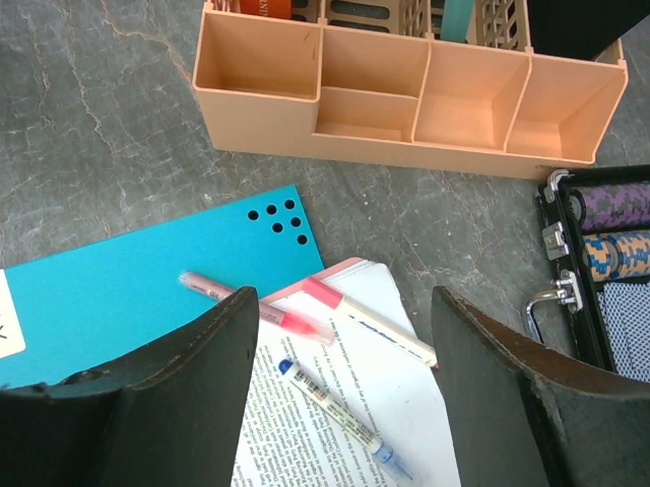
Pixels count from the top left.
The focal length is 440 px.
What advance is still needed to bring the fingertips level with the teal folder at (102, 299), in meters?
Around 0.084 m
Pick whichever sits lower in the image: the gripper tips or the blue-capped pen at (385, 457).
The blue-capped pen at (385, 457)
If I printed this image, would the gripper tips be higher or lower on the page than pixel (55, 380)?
Higher
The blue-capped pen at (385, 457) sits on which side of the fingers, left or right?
Right
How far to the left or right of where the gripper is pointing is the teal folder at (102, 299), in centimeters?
Left 17.4 cm
